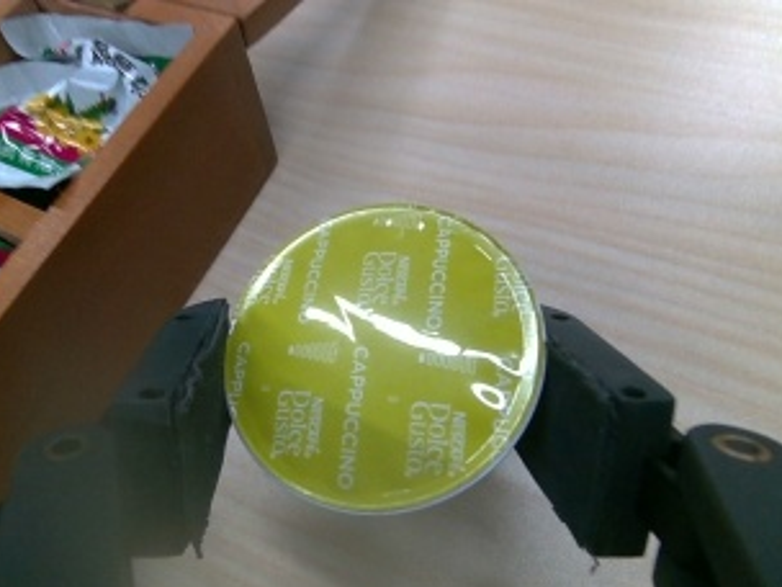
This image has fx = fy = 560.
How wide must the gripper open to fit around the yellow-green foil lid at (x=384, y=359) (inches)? 1.9in.
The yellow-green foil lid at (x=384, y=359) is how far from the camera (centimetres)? 8.3cm.
